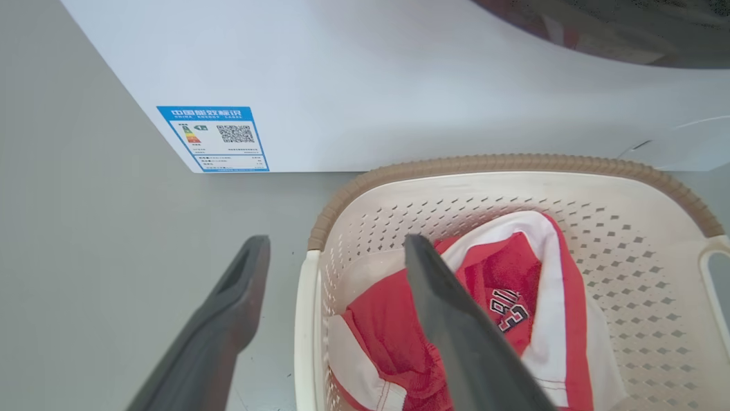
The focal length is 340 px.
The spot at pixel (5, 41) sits 0.432 m from the camera.
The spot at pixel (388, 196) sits 0.266 m from the camera.
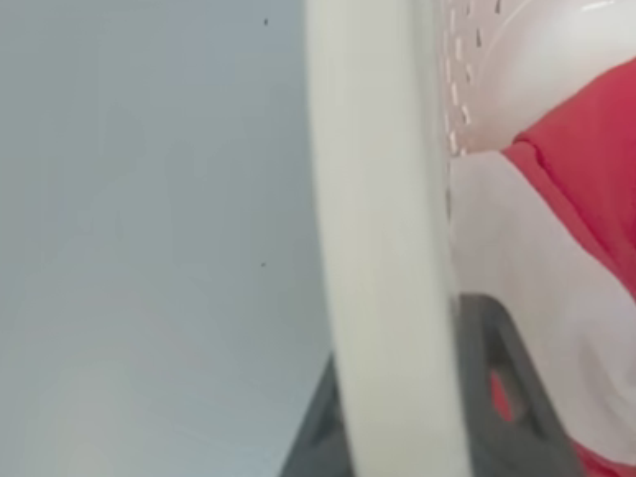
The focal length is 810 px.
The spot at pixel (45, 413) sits 0.259 m from the camera.
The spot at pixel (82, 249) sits 0.268 m from the camera.
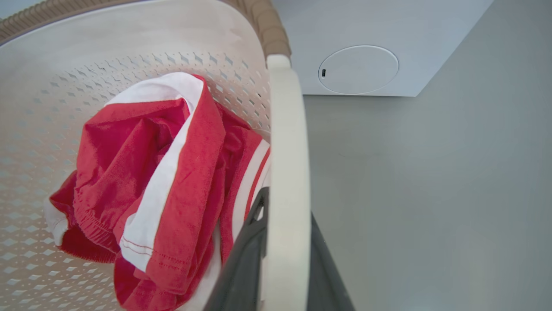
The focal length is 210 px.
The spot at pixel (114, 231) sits 0.169 m from the camera.
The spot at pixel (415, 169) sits 0.304 m from the camera.
